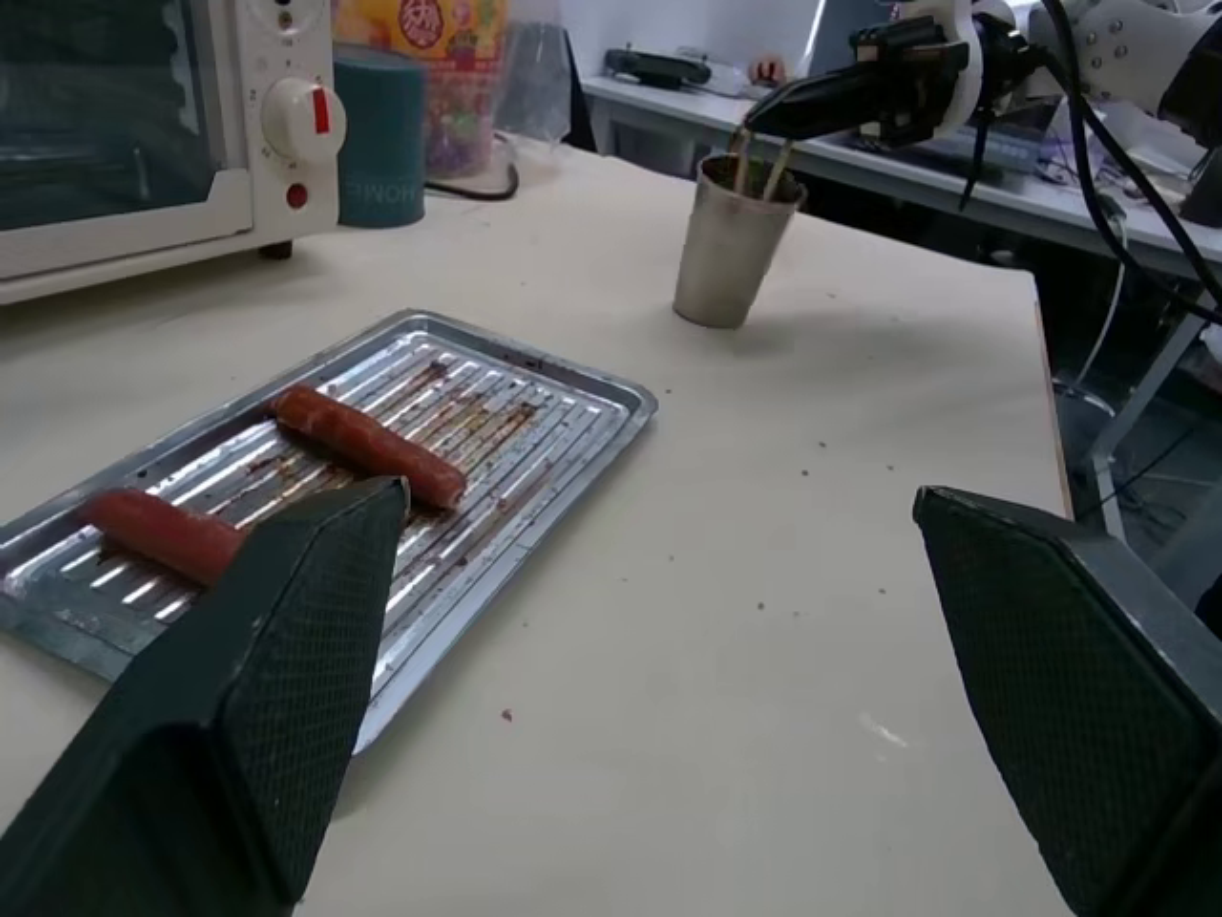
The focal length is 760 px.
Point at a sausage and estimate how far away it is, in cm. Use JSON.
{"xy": [308, 411], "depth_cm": 28.0}
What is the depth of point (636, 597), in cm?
24.5
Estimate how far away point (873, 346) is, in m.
0.46
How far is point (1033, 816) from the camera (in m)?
0.08
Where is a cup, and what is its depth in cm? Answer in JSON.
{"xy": [736, 230], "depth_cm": 41.1}
